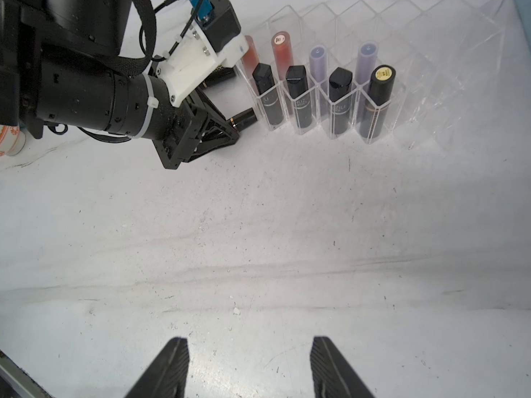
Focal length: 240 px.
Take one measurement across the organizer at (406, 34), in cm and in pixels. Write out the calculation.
True span ≈ 27.5 cm
Edges: (240, 75), (498, 69)
Apparent span = √((498 - 240)² + (75 - 69)²) = 258 px
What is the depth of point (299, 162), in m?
0.298
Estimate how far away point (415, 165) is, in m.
0.257
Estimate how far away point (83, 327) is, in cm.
33.3
